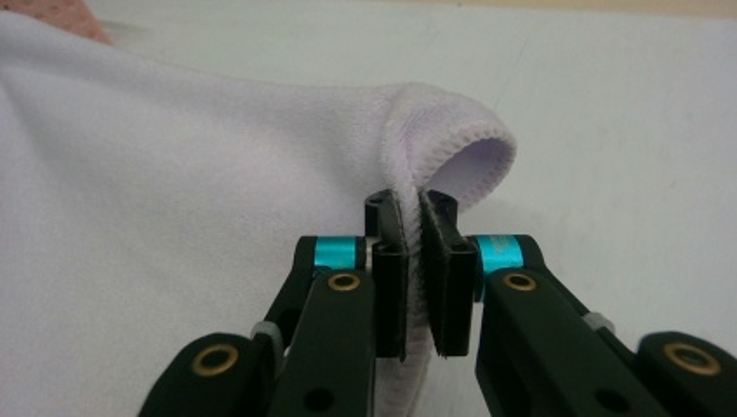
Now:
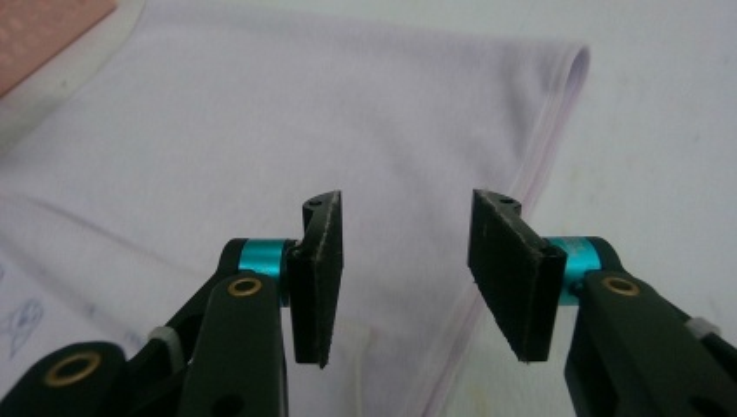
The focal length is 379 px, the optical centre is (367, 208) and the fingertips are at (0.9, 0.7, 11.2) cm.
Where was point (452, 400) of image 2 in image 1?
out of view
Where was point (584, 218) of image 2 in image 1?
[577, 256]
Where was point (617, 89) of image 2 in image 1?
[597, 140]
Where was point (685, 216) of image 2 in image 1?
[671, 255]
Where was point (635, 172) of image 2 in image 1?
[621, 214]
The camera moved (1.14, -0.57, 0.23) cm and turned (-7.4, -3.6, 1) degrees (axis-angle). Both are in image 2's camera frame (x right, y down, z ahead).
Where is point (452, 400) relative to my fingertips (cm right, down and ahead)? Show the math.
Match in image 1: out of view, so can't triangulate
Depth ≈ 13.3 cm
Right of the camera = (x − centre x) × depth / focal length = (452 − 367) × 13.3 / 379 = 3.0 cm
Down from the camera = (y − centre y) × depth / focal length = (400 − 208) × 13.3 / 379 = 6.7 cm
Offset = (right, down, depth) − fingertips = (3.0, 6.7, 13.3) − (0.9, 0.7, 11.2) = (2.1, 6.0, 2.1) cm
Would the fingertips close on that exact spot? no
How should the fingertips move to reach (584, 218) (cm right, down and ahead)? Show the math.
Match in image 1: (577, 256)
Lens distortion: small
Without the rotation = (577, 256) rotated by (7.4, 3.6, -1) degrees = (608, 204)
Disparity in x = 608 − 584 = 24 px
Pixels from centre = 608 − 367 = 241 px
Depth = (focal length × move right − pixels from centre × move ahead) / disparity = (379 × 1.14 − 241 × 0.23) / 24 = (432.06 − 55.43) / 24 = 376.63 / 24 = 15.7 cm
Right of the camera = (x − centre x) × depth / focal length = (584 − 367) × 15.7 / 379 = 9.0 cm
Down from the camera = (y − centre y) × depth / focal length = (218 − 208) × 15.7 / 379 = 0.4 cm
Offset = (right, down, depth) − fingertips = (9.0, 0.4, 15.7) − (0.9, 0.7, 11.2) = (8.1, -0.3, 4.5) cm
Would the fingertips close on that exact spot? no
